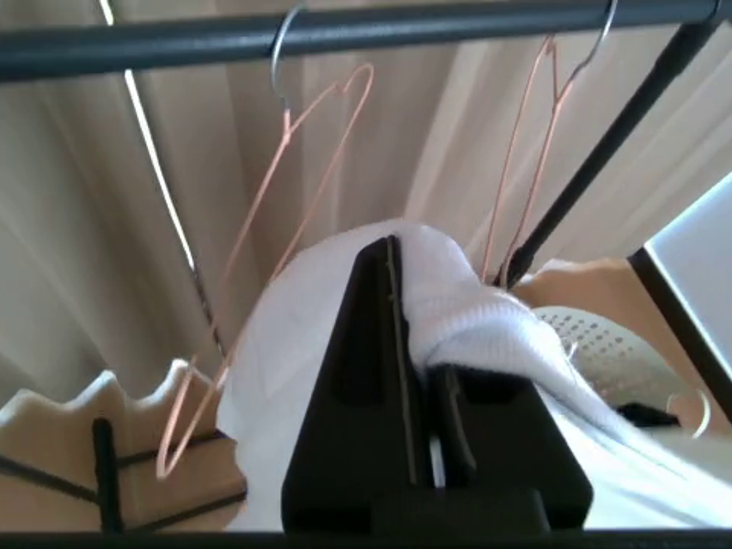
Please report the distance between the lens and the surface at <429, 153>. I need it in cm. 88.6 cm
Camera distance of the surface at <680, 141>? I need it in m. 1.118 m
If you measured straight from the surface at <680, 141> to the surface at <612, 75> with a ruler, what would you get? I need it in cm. 40.4 cm
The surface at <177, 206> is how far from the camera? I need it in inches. 29.3 in
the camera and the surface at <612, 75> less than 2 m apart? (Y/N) Y
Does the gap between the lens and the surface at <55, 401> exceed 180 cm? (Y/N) N
